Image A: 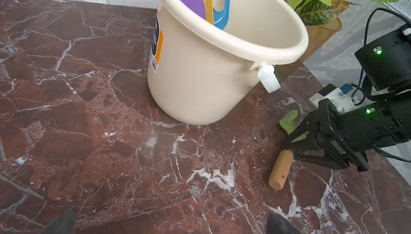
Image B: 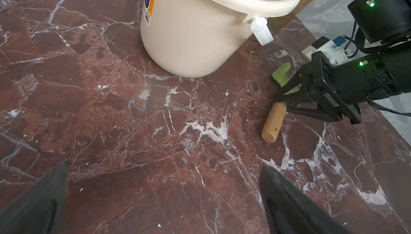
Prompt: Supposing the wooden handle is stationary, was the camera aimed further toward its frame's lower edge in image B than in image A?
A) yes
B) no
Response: A

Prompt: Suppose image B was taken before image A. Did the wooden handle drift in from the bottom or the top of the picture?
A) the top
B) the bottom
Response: A

